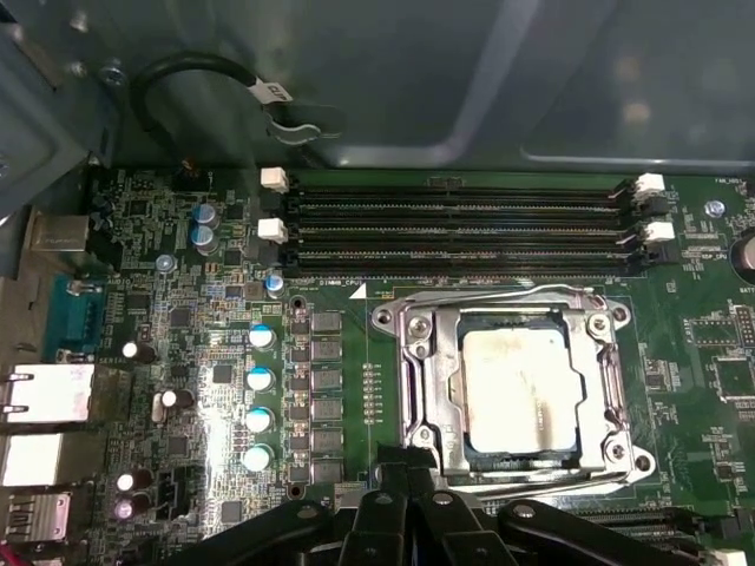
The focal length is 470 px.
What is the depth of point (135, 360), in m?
0.162
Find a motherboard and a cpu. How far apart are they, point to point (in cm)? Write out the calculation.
Motherboard: at (178, 342), depth ≈ 17.2 cm
Cpu: at (519, 390), depth ≈ 16.9 cm
Gap in the image plane ≈ 12.6 cm
Depth gap = 17.2 - 16.9 = 0.3 cm
Total distance = sqrt(gap in the image plane^2 + depth gap^2) = sqrt(12.6^2 + 0.3^2) = 12.6 cm
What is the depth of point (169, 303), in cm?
17.5
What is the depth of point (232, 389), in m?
0.169
